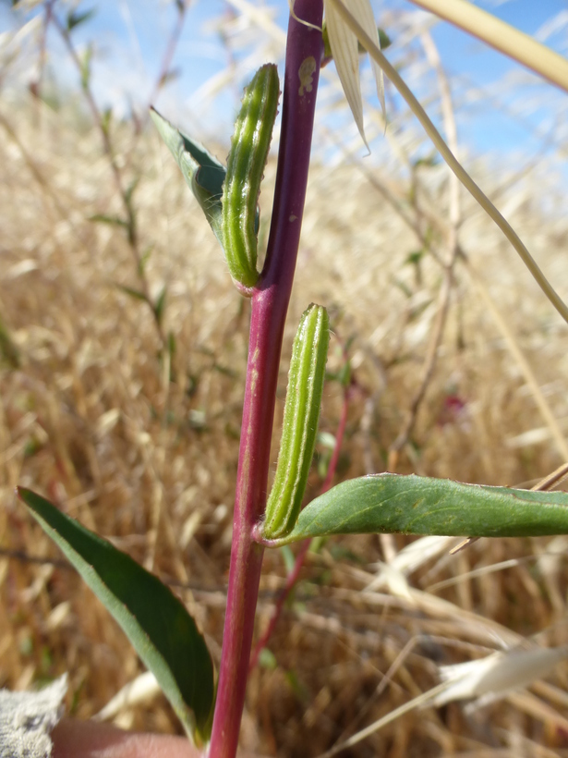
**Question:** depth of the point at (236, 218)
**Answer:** ~8.0 cm

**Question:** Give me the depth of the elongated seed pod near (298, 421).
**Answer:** ~8.0 cm

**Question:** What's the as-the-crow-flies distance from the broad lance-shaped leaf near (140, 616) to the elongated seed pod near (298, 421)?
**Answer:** ~3.1 cm

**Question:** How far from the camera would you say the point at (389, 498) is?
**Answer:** ~7.7 cm

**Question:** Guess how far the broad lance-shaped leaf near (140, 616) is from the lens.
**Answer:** ~9.4 cm

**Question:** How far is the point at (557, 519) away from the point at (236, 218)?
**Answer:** ~3.9 cm

